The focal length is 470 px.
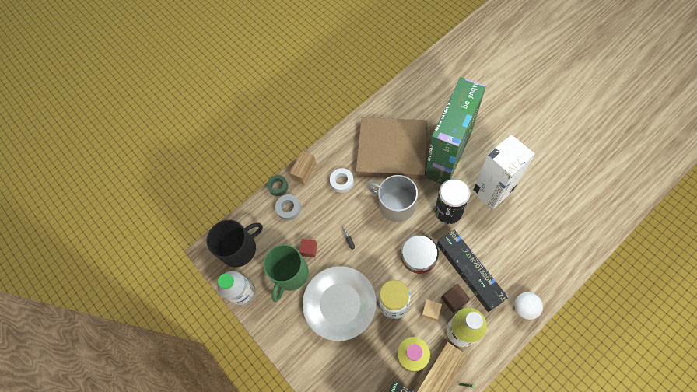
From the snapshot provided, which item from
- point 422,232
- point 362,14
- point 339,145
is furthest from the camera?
point 362,14

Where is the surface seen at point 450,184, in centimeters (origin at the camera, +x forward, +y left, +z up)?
(102.8, -22.3, 2.5)

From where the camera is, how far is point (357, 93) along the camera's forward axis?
6.803 ft

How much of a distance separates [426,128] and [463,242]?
1.011ft

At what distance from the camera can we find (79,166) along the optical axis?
205.1 cm

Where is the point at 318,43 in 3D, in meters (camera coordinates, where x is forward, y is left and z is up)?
(2.198, 0.139, 0.711)

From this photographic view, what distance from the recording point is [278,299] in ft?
3.45

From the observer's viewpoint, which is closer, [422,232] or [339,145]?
[422,232]

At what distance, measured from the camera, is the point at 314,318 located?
1.05 meters

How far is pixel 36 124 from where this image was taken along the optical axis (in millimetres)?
2154

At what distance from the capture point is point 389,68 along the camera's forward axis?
211.0 centimetres

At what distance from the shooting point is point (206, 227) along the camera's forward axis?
1.89 metres

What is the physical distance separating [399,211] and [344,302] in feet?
0.79

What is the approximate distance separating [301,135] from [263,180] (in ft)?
0.84

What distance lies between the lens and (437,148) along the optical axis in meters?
1.01

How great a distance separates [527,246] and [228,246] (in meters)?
0.70

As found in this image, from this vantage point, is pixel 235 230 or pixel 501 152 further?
pixel 235 230

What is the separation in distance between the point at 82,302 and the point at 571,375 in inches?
70.55

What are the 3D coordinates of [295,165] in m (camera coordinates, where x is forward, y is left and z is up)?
(1.165, 0.131, 0.076)

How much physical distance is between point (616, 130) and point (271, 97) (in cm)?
139.6

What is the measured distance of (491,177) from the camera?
102.1 centimetres

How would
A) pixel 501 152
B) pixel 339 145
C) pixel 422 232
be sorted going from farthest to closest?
pixel 339 145 → pixel 422 232 → pixel 501 152
